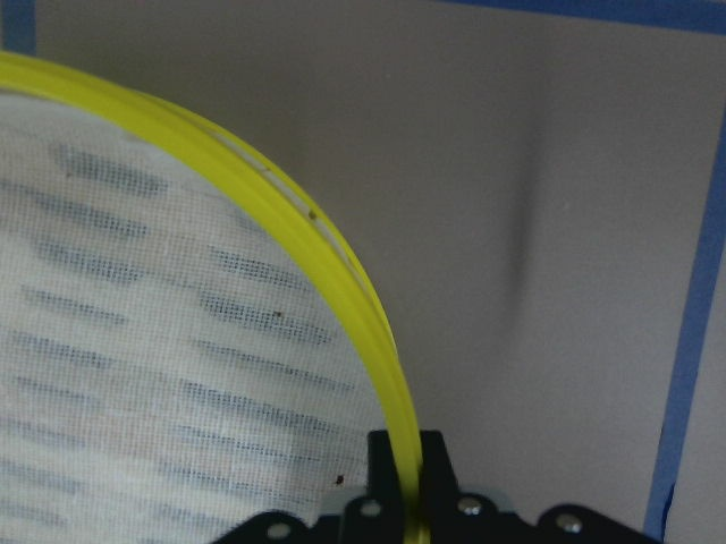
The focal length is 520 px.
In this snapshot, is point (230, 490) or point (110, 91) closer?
point (110, 91)

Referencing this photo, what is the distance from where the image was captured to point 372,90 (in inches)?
6.55

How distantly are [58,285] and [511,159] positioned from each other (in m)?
0.15

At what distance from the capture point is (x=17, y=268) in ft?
0.51

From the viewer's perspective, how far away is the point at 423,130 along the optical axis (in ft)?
0.56

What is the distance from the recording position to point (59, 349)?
0.16 meters

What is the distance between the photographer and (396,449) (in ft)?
0.43

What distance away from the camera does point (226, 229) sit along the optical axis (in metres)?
0.15

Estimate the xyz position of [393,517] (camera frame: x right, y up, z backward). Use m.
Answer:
(0.005, -0.052, -0.110)

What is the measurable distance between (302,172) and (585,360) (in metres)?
0.12

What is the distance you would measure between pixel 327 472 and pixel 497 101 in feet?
0.43

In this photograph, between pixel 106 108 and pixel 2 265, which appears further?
pixel 2 265

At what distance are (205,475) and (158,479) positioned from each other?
1.5 cm

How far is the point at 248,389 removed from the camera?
0.546 ft

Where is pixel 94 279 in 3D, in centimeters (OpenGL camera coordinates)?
(-8.3, -0.3, -15.7)

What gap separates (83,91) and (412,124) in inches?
3.71

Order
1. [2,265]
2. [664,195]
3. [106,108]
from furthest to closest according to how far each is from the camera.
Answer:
1. [664,195]
2. [2,265]
3. [106,108]

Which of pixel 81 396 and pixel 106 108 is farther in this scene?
pixel 81 396

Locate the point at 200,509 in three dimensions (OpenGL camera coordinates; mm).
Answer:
(-55, -79, -171)

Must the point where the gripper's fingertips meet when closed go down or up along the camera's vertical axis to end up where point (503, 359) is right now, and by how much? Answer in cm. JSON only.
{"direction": "up", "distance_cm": 2.8}

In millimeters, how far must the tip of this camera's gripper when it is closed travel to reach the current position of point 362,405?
23

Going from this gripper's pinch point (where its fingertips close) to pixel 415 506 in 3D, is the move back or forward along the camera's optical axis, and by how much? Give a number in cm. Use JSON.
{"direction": "back", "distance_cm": 2.5}

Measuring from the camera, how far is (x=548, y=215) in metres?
0.18

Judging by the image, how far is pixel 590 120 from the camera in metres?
0.17

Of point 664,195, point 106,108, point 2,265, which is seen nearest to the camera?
point 106,108

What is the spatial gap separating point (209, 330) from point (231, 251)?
2.7 centimetres

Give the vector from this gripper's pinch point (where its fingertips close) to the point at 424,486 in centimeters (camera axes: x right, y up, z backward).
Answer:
(0.3, 0.7, 3.2)
